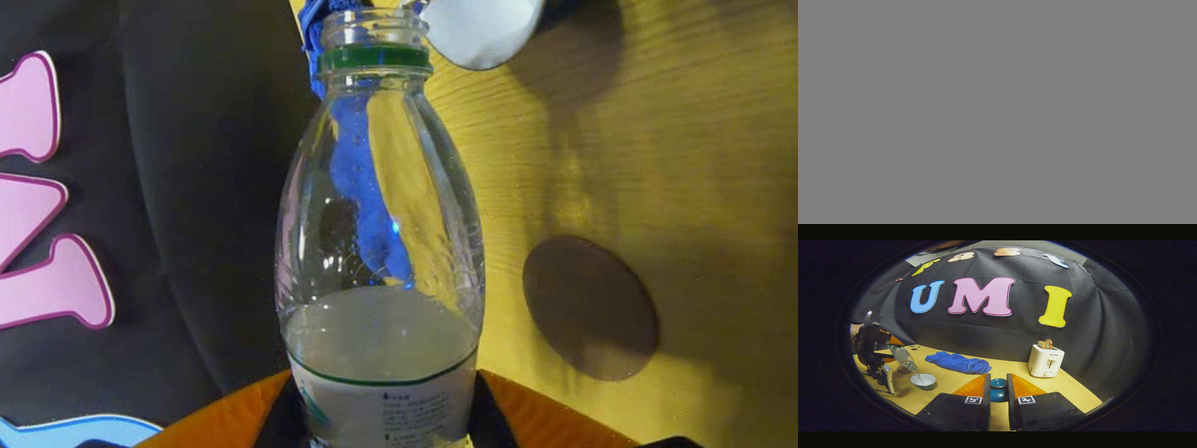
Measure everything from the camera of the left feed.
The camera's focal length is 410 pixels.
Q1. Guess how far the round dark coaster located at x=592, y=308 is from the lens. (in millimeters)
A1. 183

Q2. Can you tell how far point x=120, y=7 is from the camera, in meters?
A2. 0.366

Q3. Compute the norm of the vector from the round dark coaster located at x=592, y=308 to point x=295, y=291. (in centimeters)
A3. 15.1

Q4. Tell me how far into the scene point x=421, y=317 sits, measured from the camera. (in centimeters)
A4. 9.5

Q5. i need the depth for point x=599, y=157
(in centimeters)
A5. 15.1

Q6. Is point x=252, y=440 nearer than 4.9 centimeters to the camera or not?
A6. no

